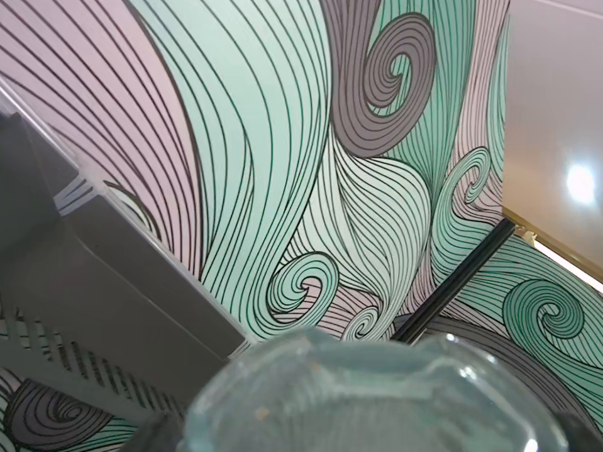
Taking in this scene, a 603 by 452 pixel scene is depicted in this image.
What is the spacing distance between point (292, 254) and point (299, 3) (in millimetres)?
283

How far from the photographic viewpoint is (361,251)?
2.112 feet

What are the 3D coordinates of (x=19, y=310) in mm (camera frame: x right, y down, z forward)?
(-126, 35, 216)

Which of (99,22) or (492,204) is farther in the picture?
(492,204)

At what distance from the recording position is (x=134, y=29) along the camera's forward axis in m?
0.32

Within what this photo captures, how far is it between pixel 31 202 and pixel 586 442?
0.782ft

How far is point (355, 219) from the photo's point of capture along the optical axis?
1.945 feet

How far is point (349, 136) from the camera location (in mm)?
501

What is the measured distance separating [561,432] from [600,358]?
2.808ft

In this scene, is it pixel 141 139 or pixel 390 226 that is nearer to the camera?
pixel 141 139

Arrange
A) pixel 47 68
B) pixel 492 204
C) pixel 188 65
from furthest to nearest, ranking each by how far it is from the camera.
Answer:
pixel 492 204, pixel 188 65, pixel 47 68

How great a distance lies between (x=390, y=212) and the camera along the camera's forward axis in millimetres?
638

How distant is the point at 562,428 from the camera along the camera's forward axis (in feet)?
0.26

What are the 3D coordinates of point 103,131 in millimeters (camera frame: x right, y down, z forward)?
(-150, -70, 345)

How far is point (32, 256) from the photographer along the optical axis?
0.21 meters

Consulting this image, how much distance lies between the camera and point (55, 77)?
12.16 inches

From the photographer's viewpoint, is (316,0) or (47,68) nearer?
(47,68)

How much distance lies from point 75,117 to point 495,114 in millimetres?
618

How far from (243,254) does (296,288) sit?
122 millimetres

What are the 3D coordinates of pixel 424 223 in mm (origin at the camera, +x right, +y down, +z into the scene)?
(216, -5, 717)

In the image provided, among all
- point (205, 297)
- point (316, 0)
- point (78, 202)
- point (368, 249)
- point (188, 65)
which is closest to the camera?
point (78, 202)

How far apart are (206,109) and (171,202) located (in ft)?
0.29

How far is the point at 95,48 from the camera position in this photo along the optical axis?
1.021ft
